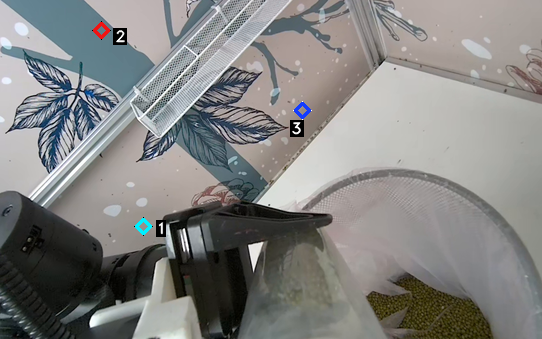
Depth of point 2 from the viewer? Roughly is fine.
539 mm.

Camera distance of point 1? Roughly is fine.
729 mm.

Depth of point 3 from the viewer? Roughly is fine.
825 mm.

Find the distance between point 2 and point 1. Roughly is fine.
405 mm.

